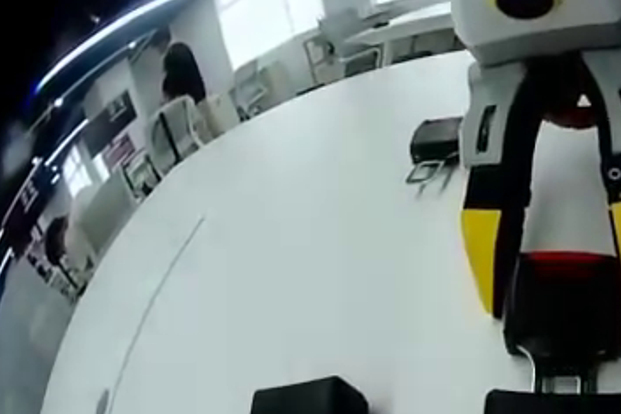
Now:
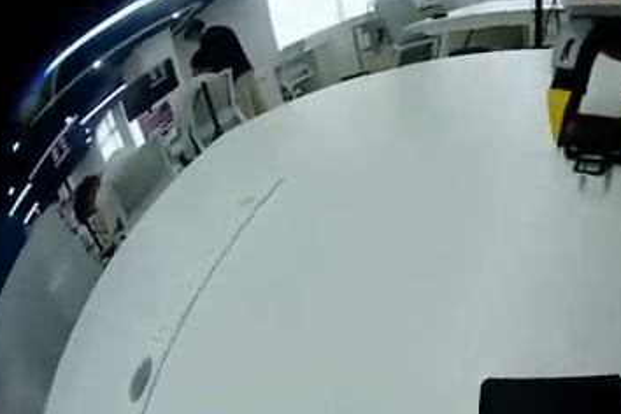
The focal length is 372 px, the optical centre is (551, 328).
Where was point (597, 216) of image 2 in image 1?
[427, 212]
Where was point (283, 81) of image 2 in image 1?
[238, 102]
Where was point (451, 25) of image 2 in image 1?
[392, 33]
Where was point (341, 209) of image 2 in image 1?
[238, 236]
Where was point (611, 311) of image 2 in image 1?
[410, 303]
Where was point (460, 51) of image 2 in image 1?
[404, 58]
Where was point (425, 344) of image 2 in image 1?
[270, 348]
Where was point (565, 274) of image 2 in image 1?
[382, 273]
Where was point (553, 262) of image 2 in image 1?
[375, 263]
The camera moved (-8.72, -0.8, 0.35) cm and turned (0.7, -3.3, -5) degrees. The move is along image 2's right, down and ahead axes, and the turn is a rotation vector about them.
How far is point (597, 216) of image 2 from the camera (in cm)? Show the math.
In image 1: (427, 212)
Lens distortion: too large to triangulate
Depth by eye ≈ 21.9 cm
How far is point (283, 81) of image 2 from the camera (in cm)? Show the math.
In image 1: (238, 102)
Lens distortion: too large to triangulate
Depth by eye ≈ 230.2 cm
